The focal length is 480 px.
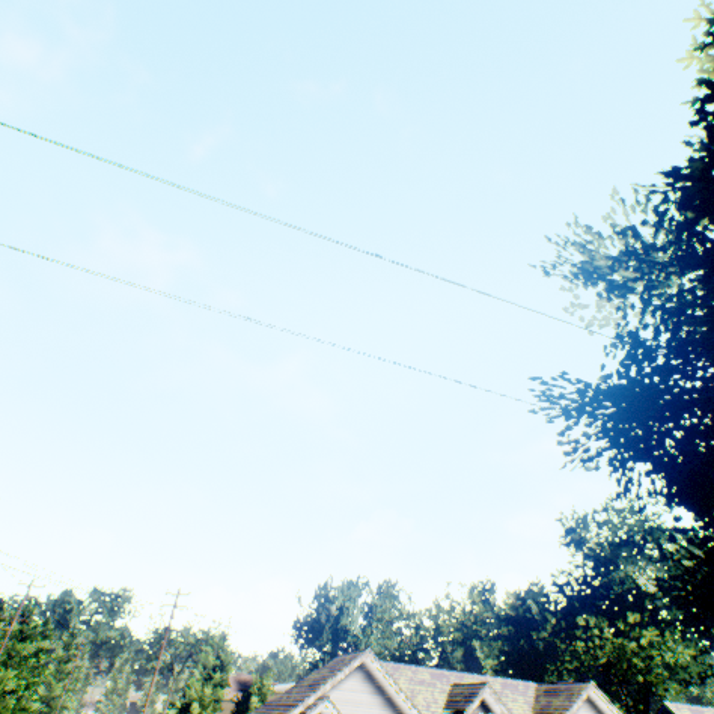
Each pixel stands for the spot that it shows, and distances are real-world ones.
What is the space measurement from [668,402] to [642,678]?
67.5 meters

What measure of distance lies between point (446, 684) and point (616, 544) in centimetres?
4972

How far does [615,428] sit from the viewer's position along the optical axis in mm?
7559

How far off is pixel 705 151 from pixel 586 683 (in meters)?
36.6

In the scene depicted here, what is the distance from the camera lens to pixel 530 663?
6547 cm

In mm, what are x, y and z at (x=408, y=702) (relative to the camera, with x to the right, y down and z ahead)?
(2842, 18884, 25733)

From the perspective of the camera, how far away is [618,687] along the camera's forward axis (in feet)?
195

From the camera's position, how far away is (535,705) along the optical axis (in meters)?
31.1

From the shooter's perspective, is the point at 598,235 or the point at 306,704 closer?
the point at 598,235

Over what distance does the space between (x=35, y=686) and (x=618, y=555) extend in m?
76.7

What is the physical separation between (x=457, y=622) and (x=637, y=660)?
28.1 metres

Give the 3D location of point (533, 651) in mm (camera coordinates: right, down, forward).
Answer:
(23675, 39526, 63239)

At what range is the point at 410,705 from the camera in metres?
25.7

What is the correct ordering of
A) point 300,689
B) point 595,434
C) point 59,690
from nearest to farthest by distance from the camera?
point 595,434 < point 300,689 < point 59,690

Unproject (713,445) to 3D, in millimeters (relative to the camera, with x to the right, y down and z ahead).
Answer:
(4764, 1198, 6381)

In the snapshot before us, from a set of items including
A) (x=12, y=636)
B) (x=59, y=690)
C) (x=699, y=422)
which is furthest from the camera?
(x=59, y=690)

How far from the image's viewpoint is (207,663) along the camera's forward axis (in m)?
71.8

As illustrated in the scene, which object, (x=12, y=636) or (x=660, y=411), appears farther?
(x=12, y=636)

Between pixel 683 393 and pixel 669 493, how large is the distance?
2.13m

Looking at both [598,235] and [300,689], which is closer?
[598,235]

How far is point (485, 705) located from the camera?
27507 millimetres

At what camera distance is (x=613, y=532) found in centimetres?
7011

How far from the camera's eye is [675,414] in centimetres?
684
